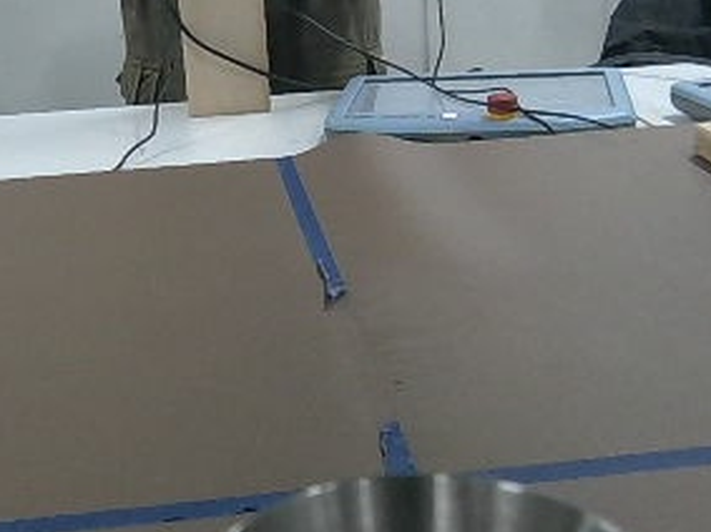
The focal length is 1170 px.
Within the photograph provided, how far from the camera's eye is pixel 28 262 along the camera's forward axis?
0.57 meters

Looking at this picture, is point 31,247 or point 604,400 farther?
point 31,247

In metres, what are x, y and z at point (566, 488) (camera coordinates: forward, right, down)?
(0.358, 0.063, 0.067)

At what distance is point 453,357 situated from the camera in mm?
448

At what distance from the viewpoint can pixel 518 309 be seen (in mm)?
490

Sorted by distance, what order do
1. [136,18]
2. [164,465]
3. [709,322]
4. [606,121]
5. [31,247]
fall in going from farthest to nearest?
[136,18] → [606,121] → [31,247] → [709,322] → [164,465]

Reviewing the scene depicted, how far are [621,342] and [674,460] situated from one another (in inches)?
3.55

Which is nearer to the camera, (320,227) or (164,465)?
(164,465)

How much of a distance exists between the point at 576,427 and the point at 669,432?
0.03 m

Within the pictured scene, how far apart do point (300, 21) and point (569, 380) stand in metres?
1.33

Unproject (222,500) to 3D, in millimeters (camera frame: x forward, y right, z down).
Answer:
(358, -41, 72)

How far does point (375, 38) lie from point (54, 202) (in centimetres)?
115.6

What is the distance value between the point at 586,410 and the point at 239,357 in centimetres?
13.4

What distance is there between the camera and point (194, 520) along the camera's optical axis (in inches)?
13.71

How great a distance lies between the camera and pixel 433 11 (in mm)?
2653

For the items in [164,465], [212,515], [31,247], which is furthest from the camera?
[31,247]

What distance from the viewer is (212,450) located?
0.39 metres

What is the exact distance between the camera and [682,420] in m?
0.40

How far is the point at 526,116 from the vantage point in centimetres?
111.2

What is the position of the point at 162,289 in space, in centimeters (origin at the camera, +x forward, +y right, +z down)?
(52.8, -8.8, 1.1)

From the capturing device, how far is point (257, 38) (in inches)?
51.38

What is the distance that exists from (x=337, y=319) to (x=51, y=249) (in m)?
0.18

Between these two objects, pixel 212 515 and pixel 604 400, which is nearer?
pixel 212 515
